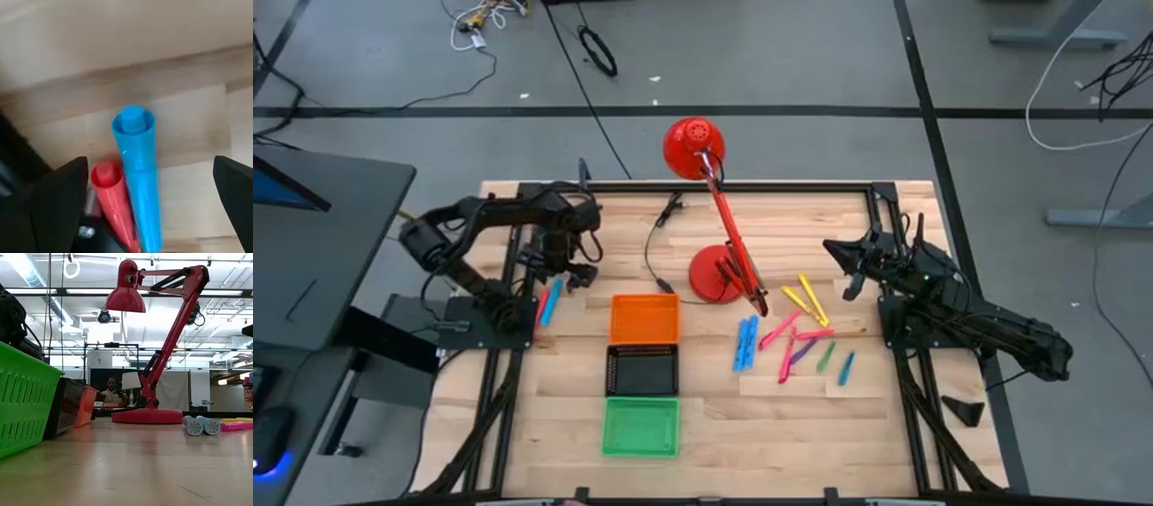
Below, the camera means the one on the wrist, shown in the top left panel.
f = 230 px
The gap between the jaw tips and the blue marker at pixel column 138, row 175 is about 0.8 cm.
